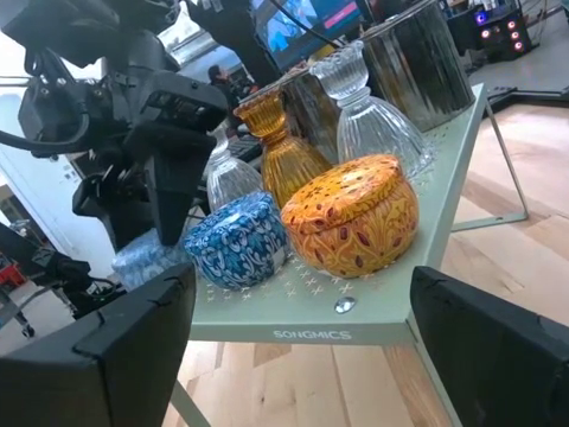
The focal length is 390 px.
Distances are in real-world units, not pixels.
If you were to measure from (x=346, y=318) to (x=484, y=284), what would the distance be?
24.1cm

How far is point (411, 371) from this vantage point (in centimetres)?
31.5

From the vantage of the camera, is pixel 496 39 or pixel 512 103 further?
pixel 496 39

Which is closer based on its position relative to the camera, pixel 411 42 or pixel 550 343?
pixel 550 343

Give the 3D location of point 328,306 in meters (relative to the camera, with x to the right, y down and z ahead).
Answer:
(0.022, 0.046, 0.192)

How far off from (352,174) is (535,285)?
0.759 feet

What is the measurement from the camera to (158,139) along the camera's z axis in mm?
267

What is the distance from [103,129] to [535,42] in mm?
5756

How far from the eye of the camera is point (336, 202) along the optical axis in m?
0.186

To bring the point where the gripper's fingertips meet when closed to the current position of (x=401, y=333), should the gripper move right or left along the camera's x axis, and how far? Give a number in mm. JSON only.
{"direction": "right", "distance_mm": 43}

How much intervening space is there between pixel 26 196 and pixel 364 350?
3.941 meters

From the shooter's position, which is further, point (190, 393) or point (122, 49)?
point (190, 393)

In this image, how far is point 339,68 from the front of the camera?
287 mm

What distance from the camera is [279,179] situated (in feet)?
0.978

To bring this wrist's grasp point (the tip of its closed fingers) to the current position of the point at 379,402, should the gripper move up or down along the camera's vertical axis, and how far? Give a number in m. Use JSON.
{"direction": "down", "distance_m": 0.130}

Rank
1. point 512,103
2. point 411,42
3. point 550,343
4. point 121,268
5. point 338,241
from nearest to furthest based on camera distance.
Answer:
point 550,343 < point 338,241 < point 121,268 < point 411,42 < point 512,103

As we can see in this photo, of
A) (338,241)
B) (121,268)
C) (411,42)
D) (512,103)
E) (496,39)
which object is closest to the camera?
(338,241)

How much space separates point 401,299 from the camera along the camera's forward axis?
17.1 centimetres

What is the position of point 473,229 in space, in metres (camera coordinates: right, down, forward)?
(0.214, 0.018, 0.443)

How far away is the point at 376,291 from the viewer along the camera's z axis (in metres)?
0.185

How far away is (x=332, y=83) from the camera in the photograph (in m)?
0.293

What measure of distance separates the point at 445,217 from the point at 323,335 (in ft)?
0.342

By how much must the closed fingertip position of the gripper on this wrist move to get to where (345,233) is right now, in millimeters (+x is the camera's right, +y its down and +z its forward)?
(23, -10, 77)

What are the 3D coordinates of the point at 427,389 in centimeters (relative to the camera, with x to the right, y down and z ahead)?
(10.8, 13.4, 29.5)

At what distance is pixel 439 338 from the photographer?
9.2cm

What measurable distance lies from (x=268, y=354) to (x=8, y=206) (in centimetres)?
407.0

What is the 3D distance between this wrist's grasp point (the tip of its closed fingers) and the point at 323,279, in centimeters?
10.8
